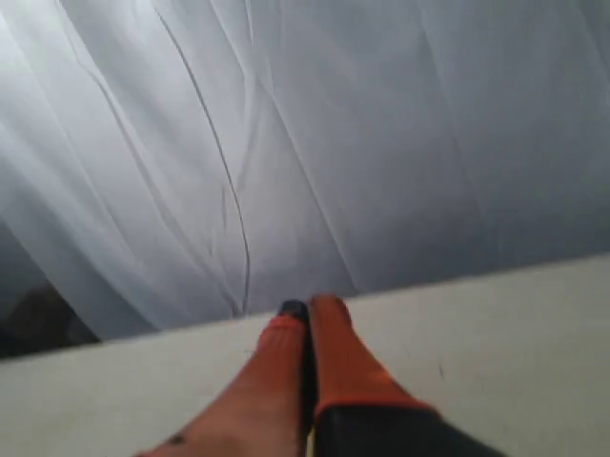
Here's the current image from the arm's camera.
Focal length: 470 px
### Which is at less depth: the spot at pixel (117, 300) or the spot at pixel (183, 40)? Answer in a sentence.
Of the spot at pixel (117, 300) and the spot at pixel (183, 40), the one in front from the camera's view is the spot at pixel (183, 40).

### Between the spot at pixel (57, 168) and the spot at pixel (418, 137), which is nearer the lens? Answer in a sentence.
Between the spot at pixel (418, 137) and the spot at pixel (57, 168), the one closer to the camera is the spot at pixel (418, 137).

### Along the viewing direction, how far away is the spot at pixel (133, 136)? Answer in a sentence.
The z-distance from the camera to the spot at pixel (133, 136) is 852 mm.

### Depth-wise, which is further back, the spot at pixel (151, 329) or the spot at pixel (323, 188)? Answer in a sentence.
Of the spot at pixel (151, 329) and the spot at pixel (323, 188), the camera is farther from the spot at pixel (151, 329).

